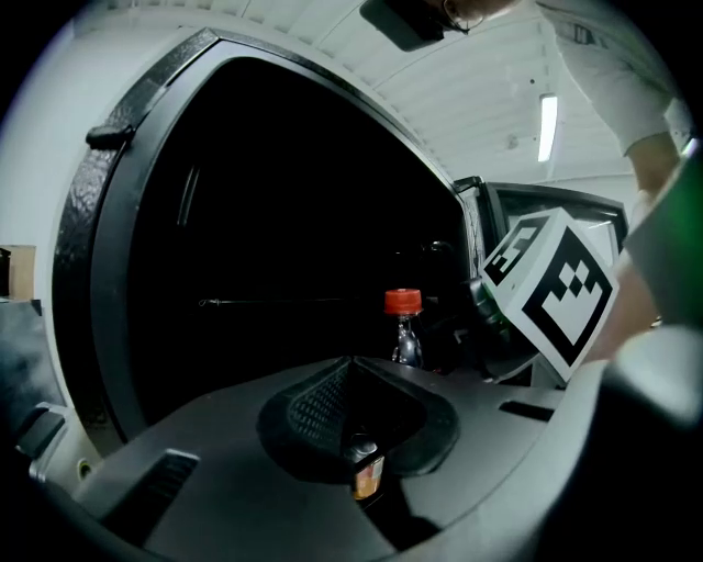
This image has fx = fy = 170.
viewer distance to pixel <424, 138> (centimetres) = 161.4
